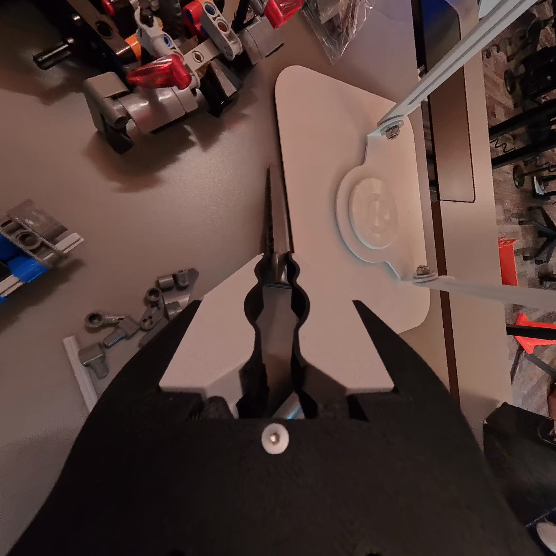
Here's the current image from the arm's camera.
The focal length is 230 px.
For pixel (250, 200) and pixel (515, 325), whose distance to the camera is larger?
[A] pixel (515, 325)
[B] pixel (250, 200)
[A]
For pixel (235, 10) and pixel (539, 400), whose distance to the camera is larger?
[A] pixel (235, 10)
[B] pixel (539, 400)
[B]
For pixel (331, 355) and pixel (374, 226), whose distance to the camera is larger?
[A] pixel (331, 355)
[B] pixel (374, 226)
[B]
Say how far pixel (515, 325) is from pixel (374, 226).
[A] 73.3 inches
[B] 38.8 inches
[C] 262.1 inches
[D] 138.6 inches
[A]
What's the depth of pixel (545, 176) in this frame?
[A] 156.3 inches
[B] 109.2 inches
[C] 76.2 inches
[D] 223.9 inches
[B]
